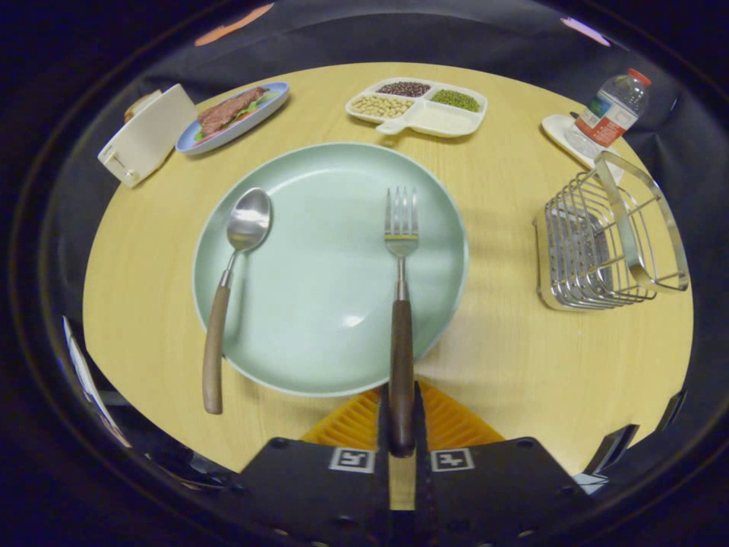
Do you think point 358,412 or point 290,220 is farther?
point 290,220

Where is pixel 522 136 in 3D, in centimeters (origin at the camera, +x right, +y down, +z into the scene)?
(18.2, -20.0, 20.7)

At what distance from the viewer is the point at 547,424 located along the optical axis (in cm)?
11.1

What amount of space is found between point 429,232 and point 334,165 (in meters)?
0.108

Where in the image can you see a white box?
(147, 137)

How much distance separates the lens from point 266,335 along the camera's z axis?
160 millimetres

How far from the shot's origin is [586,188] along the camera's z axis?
17.3cm

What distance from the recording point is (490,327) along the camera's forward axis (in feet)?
0.486

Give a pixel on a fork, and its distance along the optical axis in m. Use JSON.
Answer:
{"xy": [400, 304], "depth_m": 0.143}

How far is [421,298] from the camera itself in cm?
15.4

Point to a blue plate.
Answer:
[208,140]

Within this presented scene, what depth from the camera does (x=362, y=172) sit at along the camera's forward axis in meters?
0.190

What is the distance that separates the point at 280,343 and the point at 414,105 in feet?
0.992

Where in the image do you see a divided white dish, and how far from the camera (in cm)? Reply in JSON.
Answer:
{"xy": [440, 120], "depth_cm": 20.9}

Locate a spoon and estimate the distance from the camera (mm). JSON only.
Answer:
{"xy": [216, 322], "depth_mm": 142}

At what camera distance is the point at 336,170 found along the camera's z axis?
0.194 metres

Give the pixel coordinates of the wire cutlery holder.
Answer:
(603, 243)

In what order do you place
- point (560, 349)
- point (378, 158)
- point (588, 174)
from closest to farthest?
point (588, 174)
point (560, 349)
point (378, 158)

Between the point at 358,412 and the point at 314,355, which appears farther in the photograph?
the point at 314,355

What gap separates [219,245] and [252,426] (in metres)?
0.168

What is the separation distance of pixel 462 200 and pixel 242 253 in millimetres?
190

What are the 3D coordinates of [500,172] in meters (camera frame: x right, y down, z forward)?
(0.126, -0.115, 0.192)

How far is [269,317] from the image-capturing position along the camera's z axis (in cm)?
16.4
